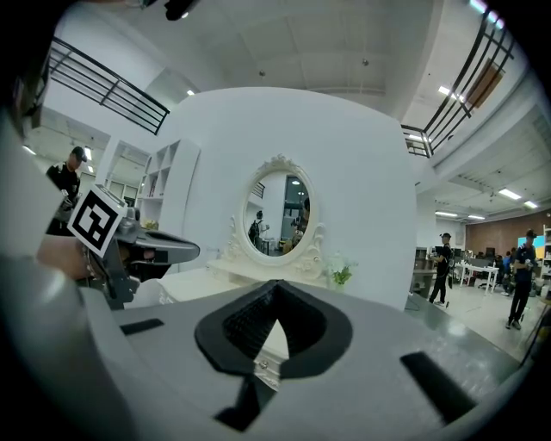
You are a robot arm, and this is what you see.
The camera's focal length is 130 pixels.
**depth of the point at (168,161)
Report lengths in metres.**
1.097

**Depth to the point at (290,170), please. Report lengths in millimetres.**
791

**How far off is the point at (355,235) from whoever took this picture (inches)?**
25.4

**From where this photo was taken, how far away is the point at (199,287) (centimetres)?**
59.0

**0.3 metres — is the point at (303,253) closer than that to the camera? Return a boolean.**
false

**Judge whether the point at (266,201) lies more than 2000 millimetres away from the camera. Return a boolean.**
false

